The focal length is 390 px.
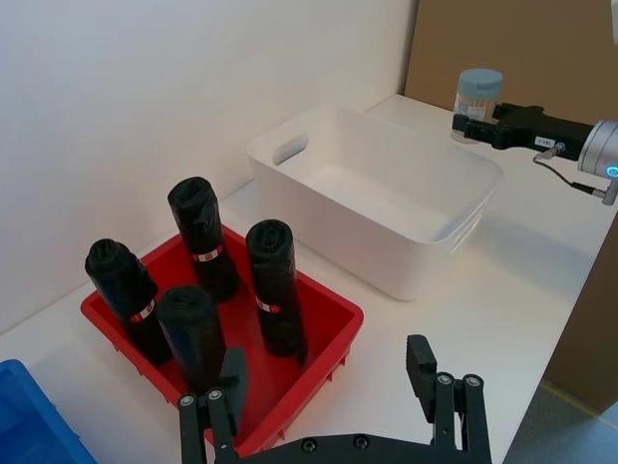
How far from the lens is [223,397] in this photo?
0.156 m

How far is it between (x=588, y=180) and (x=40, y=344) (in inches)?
32.63

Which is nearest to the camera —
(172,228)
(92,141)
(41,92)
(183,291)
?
(183,291)

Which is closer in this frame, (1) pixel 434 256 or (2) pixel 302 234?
(1) pixel 434 256

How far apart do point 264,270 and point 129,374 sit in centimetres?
21.5

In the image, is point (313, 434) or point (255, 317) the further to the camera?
point (255, 317)

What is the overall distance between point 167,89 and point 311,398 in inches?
15.28

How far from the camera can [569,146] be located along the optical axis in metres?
0.418

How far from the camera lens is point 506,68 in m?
0.712

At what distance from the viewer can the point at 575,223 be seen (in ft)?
1.885

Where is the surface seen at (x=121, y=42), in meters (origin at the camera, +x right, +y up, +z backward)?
(-0.197, 0.199, -0.406)

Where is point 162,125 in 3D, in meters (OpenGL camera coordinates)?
(-0.182, 0.133, -0.488)

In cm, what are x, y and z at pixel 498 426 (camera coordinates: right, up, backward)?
(18.1, -18.5, -37.3)

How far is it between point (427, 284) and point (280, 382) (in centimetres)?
19.8

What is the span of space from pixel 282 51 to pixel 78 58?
294 millimetres

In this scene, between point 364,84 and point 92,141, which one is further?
point 364,84

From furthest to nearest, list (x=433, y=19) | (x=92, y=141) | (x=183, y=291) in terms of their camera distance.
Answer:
1. (x=433, y=19)
2. (x=92, y=141)
3. (x=183, y=291)

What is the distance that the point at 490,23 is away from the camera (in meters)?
0.691

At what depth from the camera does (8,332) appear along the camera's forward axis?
45.5 centimetres

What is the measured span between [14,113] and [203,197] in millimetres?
191

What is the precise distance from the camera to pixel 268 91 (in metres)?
0.601

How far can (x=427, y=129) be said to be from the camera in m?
0.783

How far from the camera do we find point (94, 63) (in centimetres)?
39.5
